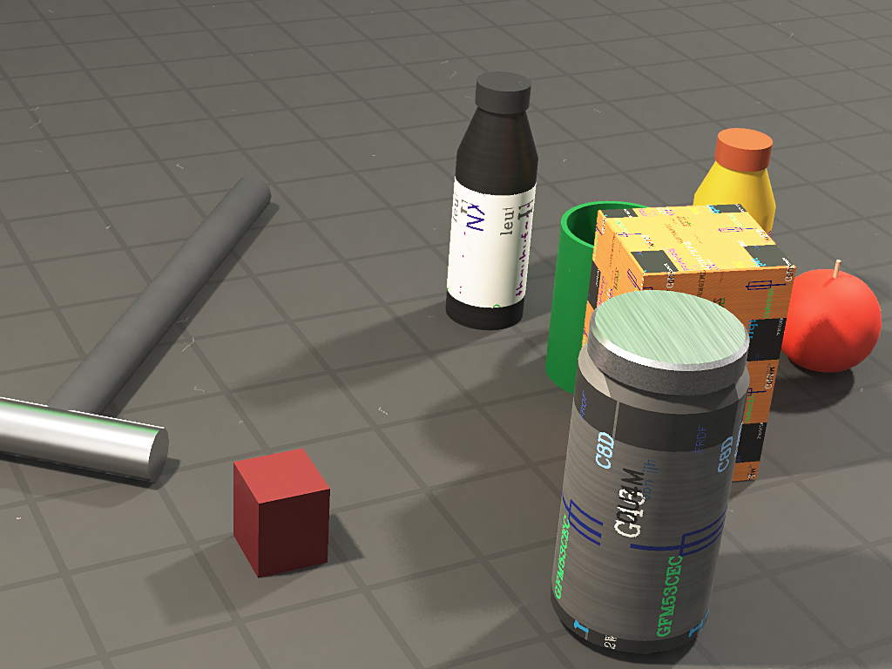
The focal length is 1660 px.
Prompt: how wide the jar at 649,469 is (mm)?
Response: 68

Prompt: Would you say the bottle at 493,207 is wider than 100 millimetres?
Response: No

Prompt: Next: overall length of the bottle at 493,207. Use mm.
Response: 149

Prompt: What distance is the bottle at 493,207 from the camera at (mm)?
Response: 920

